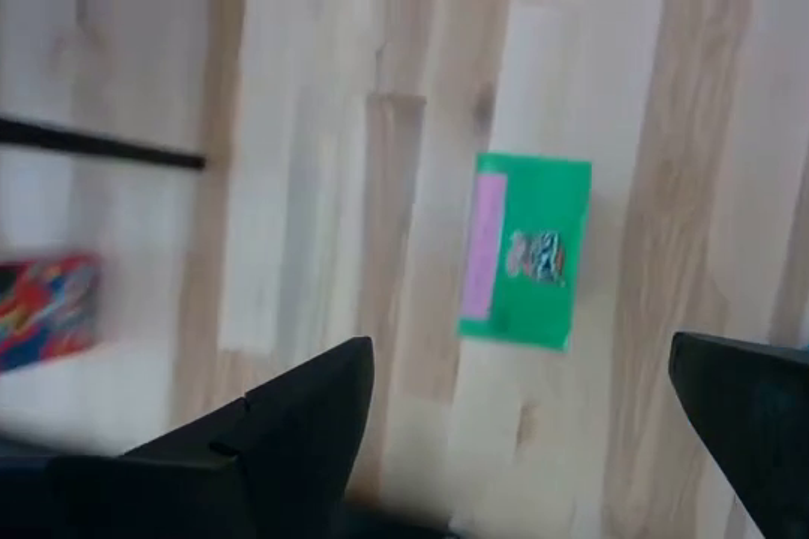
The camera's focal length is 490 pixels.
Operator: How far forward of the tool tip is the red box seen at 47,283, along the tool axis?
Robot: 20.0 cm
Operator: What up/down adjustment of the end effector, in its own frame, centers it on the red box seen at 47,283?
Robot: 6.0 cm down
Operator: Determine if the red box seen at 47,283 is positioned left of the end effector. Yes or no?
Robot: yes
